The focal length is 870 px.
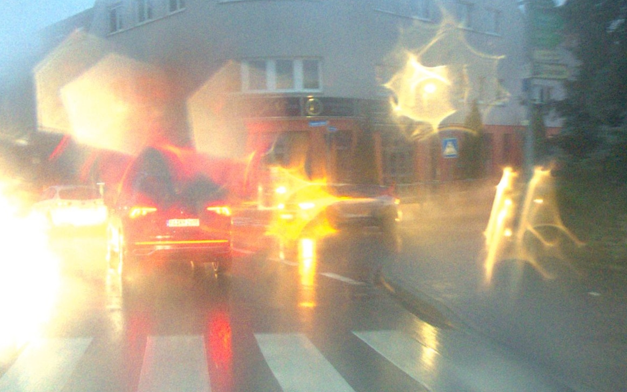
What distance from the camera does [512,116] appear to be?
4644cm

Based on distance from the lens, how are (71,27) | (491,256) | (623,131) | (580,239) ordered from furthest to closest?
(71,27) → (580,239) → (491,256) → (623,131)

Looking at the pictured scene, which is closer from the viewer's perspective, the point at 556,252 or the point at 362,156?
the point at 556,252

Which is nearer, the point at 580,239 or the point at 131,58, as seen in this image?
the point at 580,239

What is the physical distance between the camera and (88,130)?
146 ft

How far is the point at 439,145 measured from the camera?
3572cm

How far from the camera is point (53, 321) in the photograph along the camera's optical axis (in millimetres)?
9609

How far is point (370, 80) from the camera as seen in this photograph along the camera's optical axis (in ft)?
120

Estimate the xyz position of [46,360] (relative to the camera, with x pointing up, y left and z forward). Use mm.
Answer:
(-1328, 2271, 7571)

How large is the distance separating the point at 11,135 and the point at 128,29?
2701 cm

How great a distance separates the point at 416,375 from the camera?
23.1ft

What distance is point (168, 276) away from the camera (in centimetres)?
1332

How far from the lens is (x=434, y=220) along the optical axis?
36706mm

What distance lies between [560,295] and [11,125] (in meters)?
58.6

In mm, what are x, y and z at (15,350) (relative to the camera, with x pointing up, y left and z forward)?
(-1344, 2725, 8147)

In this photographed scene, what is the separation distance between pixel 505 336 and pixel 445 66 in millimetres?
33730

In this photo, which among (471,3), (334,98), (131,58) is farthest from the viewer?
(471,3)

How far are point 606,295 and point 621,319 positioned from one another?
140cm

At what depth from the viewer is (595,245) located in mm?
15150

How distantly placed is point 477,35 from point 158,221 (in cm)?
3333

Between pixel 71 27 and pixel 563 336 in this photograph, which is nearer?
pixel 563 336

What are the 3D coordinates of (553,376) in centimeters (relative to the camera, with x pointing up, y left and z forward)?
(-138, -192, 689)

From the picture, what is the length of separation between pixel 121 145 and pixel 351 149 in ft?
36.7
